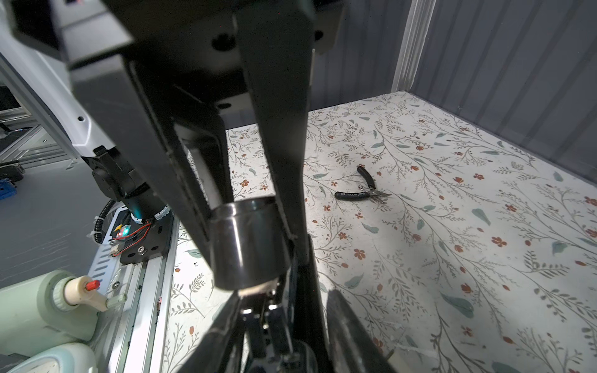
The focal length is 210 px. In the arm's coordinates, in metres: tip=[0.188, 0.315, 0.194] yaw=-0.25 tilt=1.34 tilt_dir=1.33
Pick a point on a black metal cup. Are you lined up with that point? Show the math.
Black metal cup: at (249, 255)
Going straight down, the gripper lands at: (285, 300)
Error right in the picture ≈ -0.009 m
Error up in the picture ≈ -0.005 m, ignoring height (the point only appears above the landing spot because of the viewpoint)
Picture right, in the arm's axes = (cos(yaw), sin(yaw)) = (cos(-0.25), sin(-0.25)) = (0.969, -0.247)
Picture up, in the arm's axes = (-sin(yaw), cos(yaw)) = (0.247, 0.969)
Move = error right * picture right + error up * picture up = -0.009 * (0.969, -0.247) + (-0.005) * (0.247, 0.969) = (-0.010, -0.003) m
Goal = tip + move = (0.188, 0.315) + (-0.010, -0.003) = (0.178, 0.312) m
Distance to move = sqrt((-0.010)^2 + (-0.003)^2) = 0.010 m
Lined up (within 0.02 m)? 0.010 < 0.02, so yes
